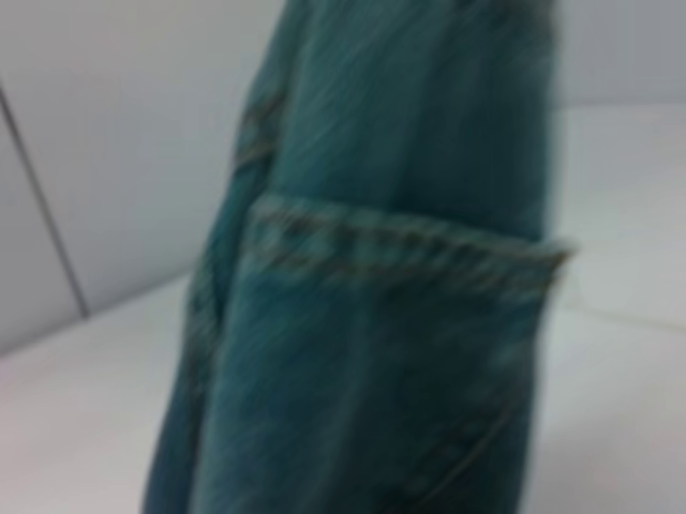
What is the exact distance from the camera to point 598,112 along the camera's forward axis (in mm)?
950

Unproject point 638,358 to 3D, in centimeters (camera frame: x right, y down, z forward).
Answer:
(15.8, 5.5, 36.0)

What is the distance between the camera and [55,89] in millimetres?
579

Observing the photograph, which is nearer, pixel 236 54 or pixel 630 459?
pixel 630 459

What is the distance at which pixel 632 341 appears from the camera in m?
0.376

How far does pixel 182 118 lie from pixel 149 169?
6.3 centimetres

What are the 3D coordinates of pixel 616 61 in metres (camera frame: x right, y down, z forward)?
(0.374, -0.277, 0.919)

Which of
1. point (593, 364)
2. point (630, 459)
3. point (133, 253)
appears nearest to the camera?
point (630, 459)

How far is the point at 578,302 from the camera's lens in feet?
1.417

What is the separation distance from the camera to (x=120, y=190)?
0.637 m

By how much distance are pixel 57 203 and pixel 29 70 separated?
11.9 centimetres

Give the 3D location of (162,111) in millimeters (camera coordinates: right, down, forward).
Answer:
(-186, -146, 647)

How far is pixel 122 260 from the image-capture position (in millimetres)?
655

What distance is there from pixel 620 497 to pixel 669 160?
50.5cm

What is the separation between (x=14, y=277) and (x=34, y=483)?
265 mm

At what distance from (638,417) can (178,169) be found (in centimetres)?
50.5

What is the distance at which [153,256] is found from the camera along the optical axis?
2.214ft

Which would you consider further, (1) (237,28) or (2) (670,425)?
(1) (237,28)

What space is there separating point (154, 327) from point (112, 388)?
0.098 metres

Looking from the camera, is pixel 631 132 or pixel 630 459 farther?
pixel 631 132

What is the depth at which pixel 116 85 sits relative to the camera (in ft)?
2.009

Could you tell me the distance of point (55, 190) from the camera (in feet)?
1.963

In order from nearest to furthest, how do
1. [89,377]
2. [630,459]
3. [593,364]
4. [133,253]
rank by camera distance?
1. [630,459]
2. [593,364]
3. [89,377]
4. [133,253]
